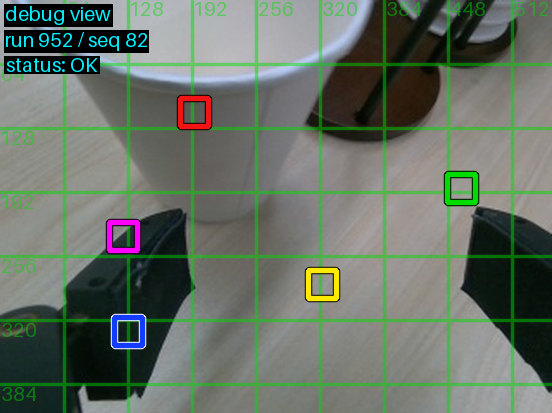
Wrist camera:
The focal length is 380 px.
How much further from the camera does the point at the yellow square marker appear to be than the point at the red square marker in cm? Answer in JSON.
{"result_cm": 8.0}
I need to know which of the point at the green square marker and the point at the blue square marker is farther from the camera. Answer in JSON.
{"result": "point at the green square marker"}
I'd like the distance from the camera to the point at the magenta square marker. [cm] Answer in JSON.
{"result_cm": 8.5}
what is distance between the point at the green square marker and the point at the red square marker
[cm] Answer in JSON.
{"result_cm": 17.1}
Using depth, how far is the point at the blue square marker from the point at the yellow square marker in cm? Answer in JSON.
{"result_cm": 11.4}
